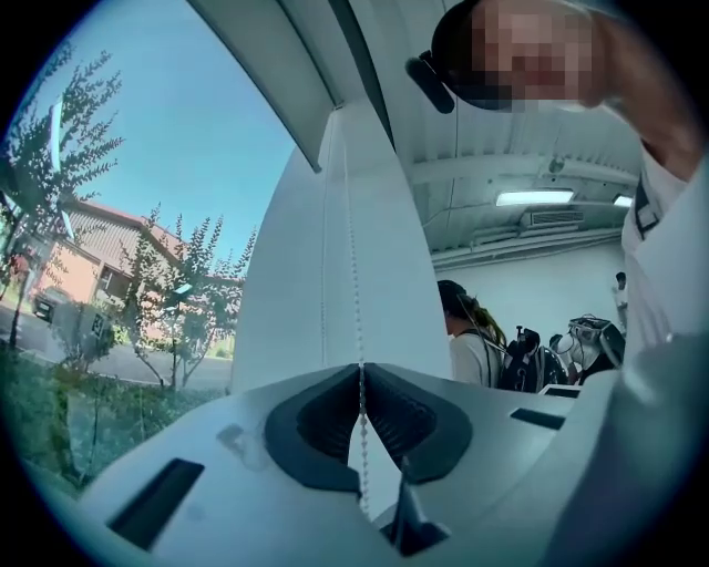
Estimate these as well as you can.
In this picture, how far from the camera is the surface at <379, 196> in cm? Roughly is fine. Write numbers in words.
Thirty-one centimetres

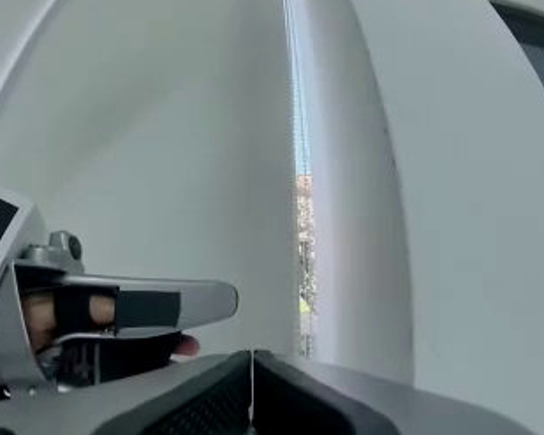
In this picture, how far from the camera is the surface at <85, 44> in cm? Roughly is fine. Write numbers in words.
Forty-three centimetres

